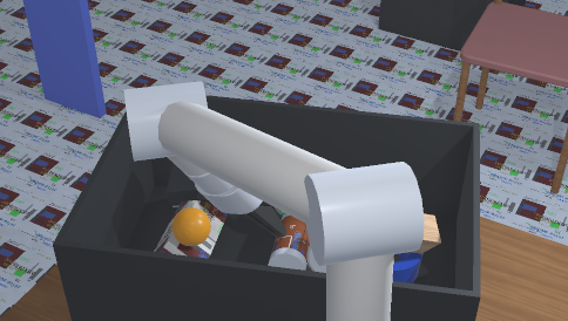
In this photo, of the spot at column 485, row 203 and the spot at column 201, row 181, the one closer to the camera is the spot at column 201, row 181.
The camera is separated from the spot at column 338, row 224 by 60.2 cm.
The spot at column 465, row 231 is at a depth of 134.5 cm.
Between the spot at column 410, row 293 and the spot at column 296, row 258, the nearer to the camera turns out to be the spot at column 410, row 293.
